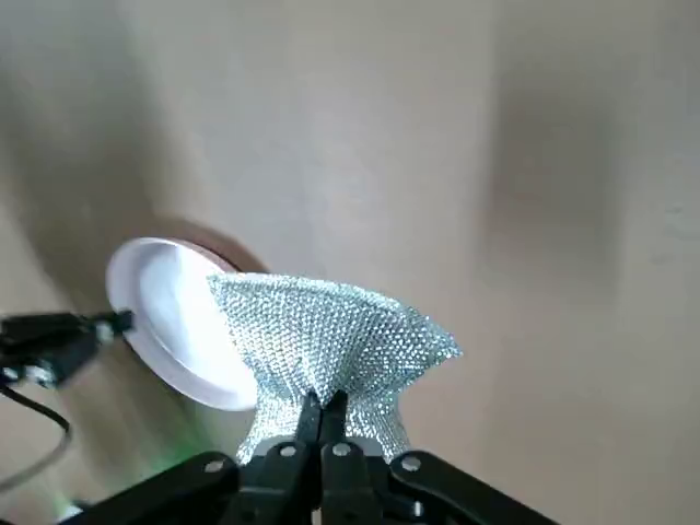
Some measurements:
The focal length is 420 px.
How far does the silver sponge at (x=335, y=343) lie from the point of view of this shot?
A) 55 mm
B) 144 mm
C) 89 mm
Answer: B)
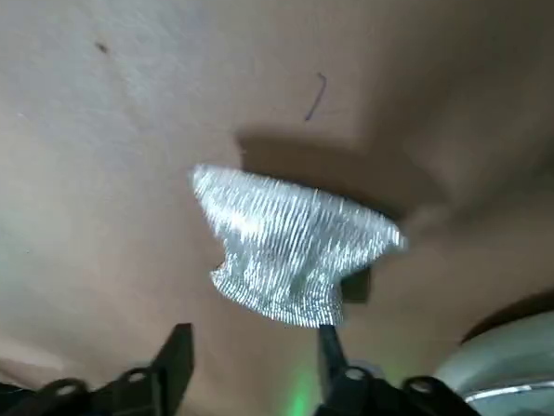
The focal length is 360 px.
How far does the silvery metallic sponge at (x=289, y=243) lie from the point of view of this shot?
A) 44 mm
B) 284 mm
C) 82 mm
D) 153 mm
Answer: D)
